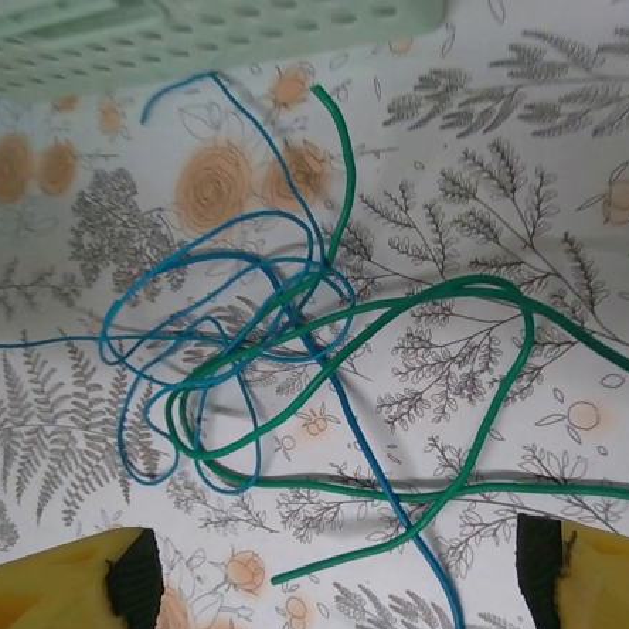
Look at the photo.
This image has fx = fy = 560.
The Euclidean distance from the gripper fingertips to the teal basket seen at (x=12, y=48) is ten inches.
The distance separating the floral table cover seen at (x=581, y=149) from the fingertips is six inches.
